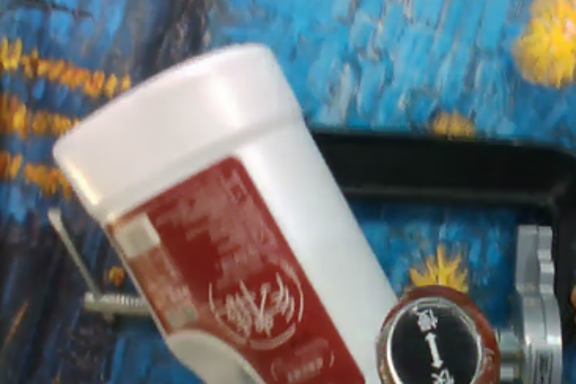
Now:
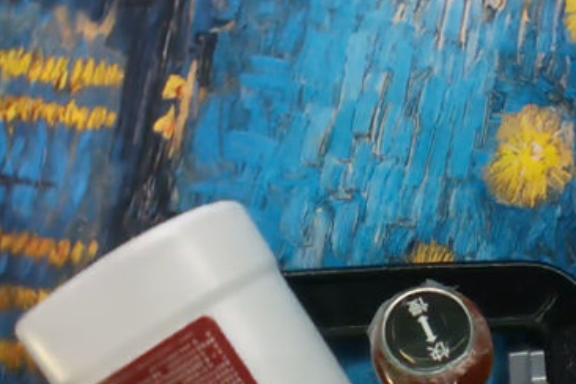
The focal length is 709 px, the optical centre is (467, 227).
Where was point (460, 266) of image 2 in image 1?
[480, 142]
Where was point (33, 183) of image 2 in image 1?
[70, 11]
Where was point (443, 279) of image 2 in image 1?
[461, 150]
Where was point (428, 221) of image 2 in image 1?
[453, 90]
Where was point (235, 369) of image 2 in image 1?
[258, 209]
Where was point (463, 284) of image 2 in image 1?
[480, 158]
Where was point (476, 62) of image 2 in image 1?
out of view
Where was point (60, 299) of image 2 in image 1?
[95, 128]
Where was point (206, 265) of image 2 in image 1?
[235, 107]
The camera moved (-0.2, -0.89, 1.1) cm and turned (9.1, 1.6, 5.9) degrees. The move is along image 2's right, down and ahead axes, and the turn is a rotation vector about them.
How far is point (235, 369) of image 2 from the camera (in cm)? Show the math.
In image 1: (258, 209)
Lens distortion: small
With the camera's turn undone = (258, 209) rotated by (-9.1, -1.6, -5.9) degrees = (239, 346)
Shift in y = 346 − 369 = -23 px
Pixels from centre = 346 − 227 = 119 px
Depth = (focal length × move down − pixels from centre × move ahead) ÷ shift = (709 × (-0.89) − 119 × 1.1) ÷ (-23) = (-631.01 − 130.9) ÷ (-23) = -761.91 ÷ (-23) = 33.1 cm
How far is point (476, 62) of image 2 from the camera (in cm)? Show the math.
In image 1: out of view, so can't triangulate
Depth ≈ 46.4 cm
